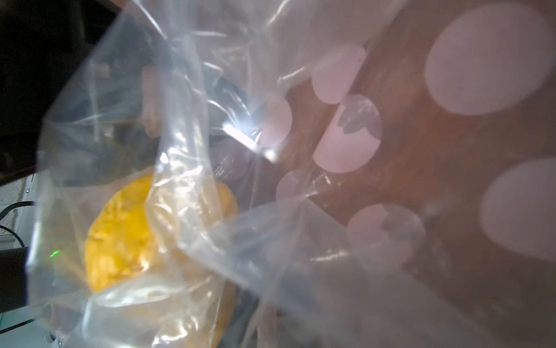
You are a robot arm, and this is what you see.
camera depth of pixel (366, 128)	7.7cm
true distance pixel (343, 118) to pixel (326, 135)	0.9cm
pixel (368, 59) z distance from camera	7.6cm
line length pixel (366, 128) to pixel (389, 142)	1.0cm
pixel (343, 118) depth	8.1cm
